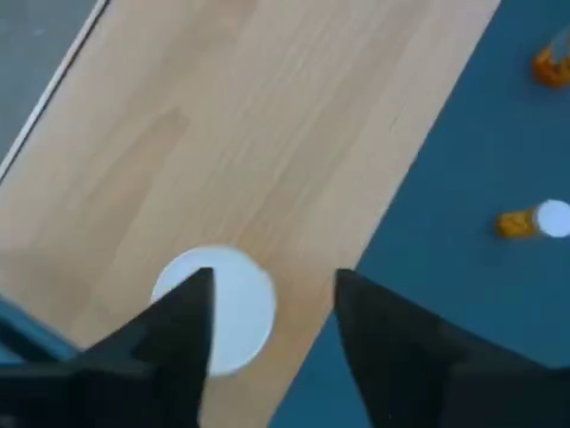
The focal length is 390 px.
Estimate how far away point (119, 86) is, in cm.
22.0
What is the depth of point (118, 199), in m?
0.214
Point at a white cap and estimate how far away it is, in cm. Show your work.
Pixel: (555, 218)
Edge pixels: (555, 200), (555, 237)
Size in pixels = 237 - 200 = 37 px
Physical size: about 2.6 cm
Depth = focal length * physical size / size in pixels = 390 * 2.6 / 37 = 27.4 cm
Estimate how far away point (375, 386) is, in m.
0.081
